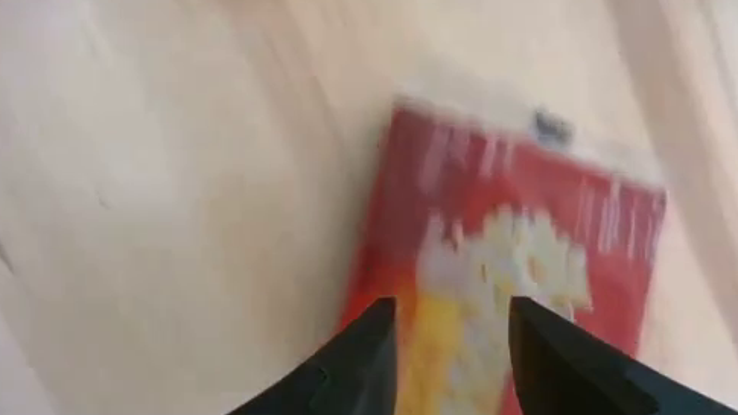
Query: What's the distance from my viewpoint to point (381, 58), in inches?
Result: approximately 6.1 in
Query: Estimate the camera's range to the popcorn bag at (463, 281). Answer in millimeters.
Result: approximately 141 mm
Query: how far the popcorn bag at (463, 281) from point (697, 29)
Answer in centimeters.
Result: approximately 15.8 cm
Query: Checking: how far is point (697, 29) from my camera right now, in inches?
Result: approximately 7.8 in
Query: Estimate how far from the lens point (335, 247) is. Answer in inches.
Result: approximately 5.8 in
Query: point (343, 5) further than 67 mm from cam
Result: yes
